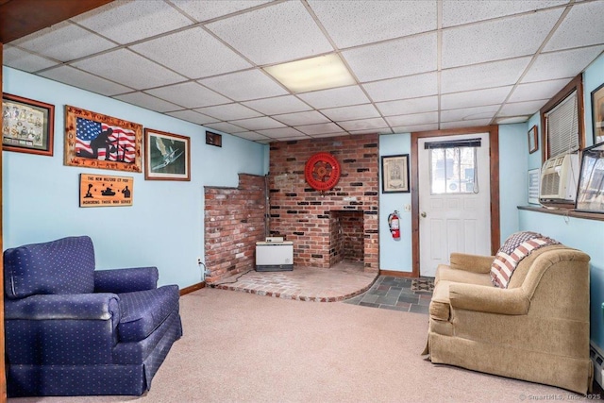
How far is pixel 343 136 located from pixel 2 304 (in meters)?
4.45

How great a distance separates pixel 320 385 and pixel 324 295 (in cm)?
169

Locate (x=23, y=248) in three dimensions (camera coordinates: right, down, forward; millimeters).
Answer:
(-1859, 315, 2070)

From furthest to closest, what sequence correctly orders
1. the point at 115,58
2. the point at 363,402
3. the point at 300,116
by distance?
the point at 300,116, the point at 115,58, the point at 363,402

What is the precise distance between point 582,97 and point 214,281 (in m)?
4.49

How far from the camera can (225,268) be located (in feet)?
15.3

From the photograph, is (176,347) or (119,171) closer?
(176,347)

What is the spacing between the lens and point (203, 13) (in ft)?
5.79

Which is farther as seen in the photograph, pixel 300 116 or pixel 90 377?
pixel 300 116

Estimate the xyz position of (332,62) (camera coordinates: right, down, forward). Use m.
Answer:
(0.24, -1.07, 2.40)

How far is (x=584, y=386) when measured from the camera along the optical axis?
6.35 feet

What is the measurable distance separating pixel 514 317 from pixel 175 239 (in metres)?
3.53

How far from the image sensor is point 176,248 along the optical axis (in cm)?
390

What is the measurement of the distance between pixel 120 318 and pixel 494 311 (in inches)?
99.3

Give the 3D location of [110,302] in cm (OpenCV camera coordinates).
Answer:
(-122, 65, 198)

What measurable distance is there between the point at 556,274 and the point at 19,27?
3.34m

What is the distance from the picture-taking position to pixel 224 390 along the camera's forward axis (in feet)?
6.59

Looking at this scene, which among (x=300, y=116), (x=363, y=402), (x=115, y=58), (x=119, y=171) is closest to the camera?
(x=363, y=402)

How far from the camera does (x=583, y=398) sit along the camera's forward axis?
74.9 inches

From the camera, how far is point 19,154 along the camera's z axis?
2.44 metres

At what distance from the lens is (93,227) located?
297 cm

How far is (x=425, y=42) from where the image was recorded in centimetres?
209

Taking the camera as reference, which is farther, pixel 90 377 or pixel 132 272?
pixel 132 272
